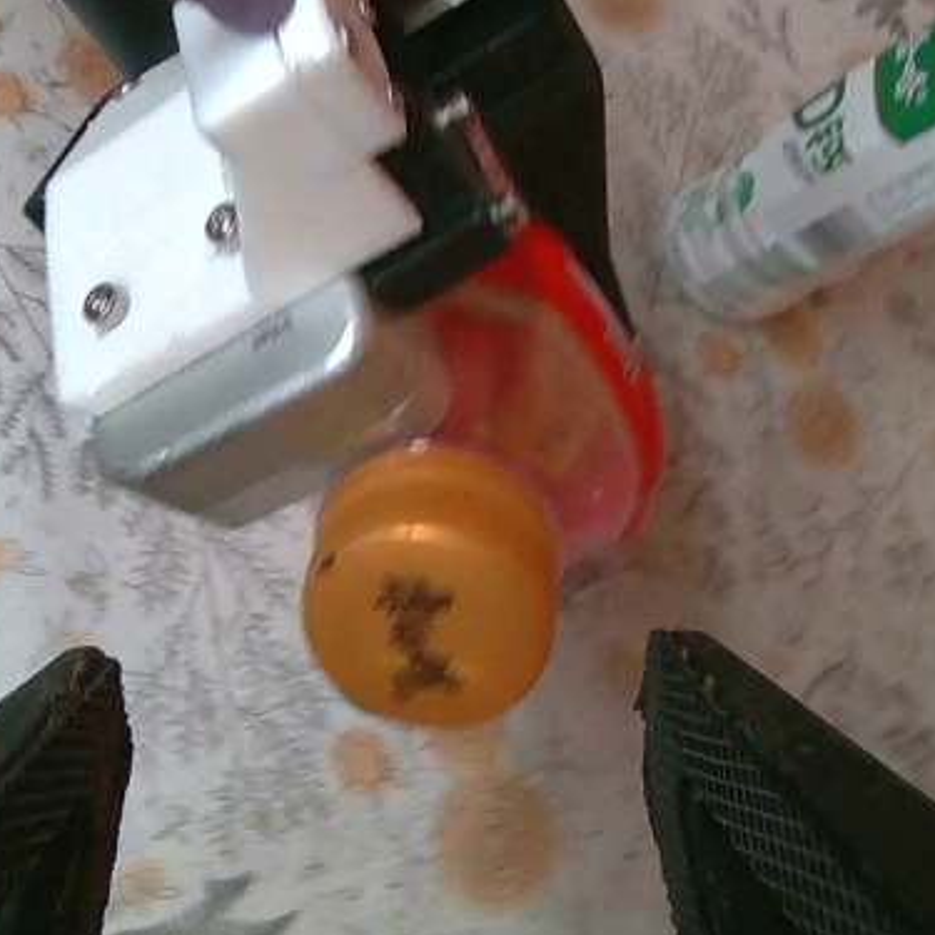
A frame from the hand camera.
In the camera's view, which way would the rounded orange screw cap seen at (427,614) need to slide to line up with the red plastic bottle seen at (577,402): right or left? Right.
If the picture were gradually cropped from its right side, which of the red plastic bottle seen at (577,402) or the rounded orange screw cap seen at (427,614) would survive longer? The rounded orange screw cap.
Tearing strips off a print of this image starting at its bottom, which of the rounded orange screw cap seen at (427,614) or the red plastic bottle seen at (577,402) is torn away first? The rounded orange screw cap.
